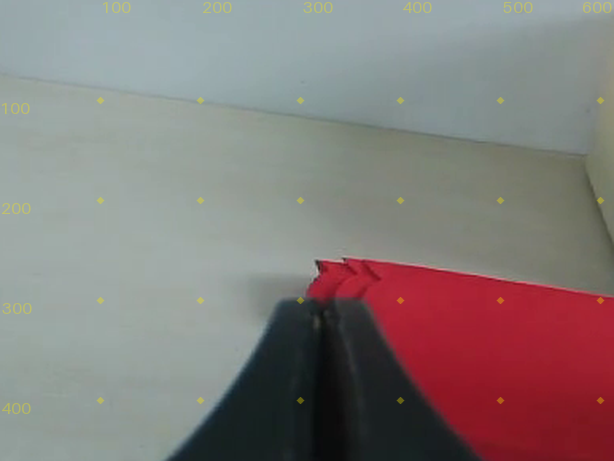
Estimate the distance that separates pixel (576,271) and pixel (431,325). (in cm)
15 cm
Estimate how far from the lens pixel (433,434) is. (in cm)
8 cm
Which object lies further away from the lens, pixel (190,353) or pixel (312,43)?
pixel (312,43)
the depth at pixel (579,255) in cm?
56 cm
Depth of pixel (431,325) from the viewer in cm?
45 cm
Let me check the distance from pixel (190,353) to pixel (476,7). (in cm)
38 cm
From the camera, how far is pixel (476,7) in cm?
64 cm
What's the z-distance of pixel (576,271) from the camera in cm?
54 cm
